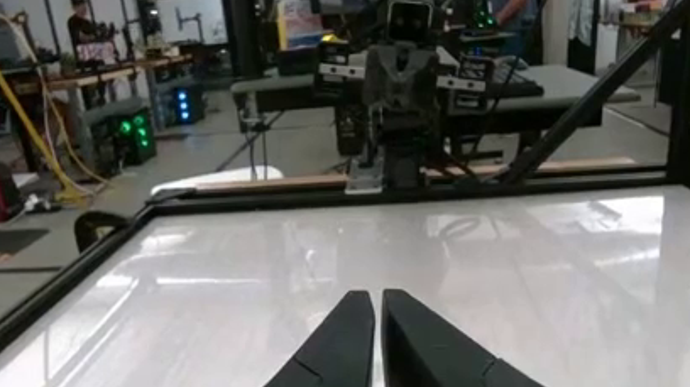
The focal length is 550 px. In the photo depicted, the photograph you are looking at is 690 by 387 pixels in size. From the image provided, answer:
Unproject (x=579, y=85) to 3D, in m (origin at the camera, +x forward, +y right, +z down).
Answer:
(1.186, 0.493, -0.227)

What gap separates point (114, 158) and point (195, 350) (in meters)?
4.689

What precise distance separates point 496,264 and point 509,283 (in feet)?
0.131

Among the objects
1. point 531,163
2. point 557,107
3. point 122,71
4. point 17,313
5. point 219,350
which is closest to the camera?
point 219,350

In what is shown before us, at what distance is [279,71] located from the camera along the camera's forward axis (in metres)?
1.179

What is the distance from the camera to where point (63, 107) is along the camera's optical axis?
175.99 inches

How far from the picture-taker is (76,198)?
3919 millimetres

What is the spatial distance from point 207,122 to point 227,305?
5.211 m

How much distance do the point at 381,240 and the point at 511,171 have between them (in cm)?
23.4

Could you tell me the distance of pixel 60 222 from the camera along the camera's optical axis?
3.533 meters

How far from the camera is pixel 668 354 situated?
38.2 cm

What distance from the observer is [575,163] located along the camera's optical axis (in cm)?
81.3

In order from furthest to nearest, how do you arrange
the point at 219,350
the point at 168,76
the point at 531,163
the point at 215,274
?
1. the point at 168,76
2. the point at 531,163
3. the point at 215,274
4. the point at 219,350

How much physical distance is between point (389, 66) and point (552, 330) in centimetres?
28.5

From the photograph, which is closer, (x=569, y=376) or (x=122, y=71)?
(x=569, y=376)

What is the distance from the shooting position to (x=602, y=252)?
54.7 centimetres

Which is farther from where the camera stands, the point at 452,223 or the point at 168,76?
the point at 168,76

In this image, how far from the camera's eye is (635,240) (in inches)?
22.30

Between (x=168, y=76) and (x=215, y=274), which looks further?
(x=168, y=76)

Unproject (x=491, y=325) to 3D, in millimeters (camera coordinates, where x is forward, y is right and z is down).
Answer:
(437, 117, 106)

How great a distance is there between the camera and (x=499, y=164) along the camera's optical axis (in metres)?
0.873

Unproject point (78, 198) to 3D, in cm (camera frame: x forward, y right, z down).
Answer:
(391.0, -193.7, 3.8)

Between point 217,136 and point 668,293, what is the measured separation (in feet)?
16.621
